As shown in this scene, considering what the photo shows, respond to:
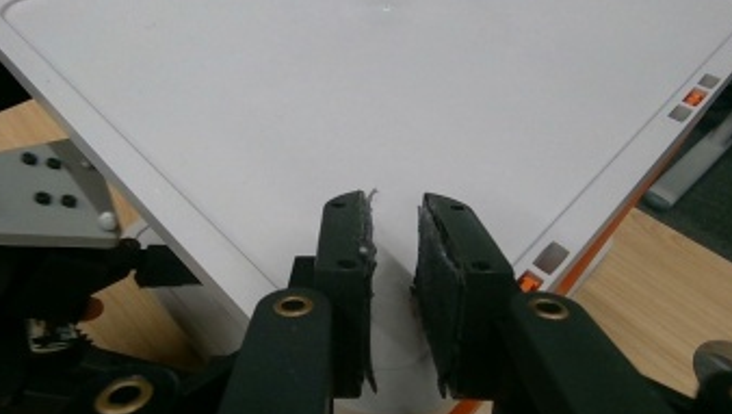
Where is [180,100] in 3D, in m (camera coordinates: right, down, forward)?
(-0.071, -0.041, 0.179)

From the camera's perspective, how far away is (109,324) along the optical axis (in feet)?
0.92

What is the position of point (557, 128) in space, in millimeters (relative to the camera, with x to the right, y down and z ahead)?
(70, -29, 175)

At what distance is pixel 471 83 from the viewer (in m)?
0.19

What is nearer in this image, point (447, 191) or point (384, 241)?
point (384, 241)

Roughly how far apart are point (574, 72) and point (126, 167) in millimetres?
176

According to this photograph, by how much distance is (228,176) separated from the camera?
0.15m

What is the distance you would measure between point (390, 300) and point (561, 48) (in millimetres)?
159

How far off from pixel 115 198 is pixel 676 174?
1.35 meters

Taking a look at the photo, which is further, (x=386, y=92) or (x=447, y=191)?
(x=386, y=92)

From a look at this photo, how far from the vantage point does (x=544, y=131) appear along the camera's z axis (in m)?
0.17

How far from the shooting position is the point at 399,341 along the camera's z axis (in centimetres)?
9.9

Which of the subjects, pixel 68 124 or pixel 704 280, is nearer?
pixel 68 124

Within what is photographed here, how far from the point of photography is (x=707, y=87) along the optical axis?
186 millimetres

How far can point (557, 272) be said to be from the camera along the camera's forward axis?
0.426 ft

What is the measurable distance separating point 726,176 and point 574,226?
59.25 inches

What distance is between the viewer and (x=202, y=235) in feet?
0.43

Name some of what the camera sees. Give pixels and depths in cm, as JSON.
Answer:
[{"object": "top shelf", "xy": [384, 66], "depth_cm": 20.0}]
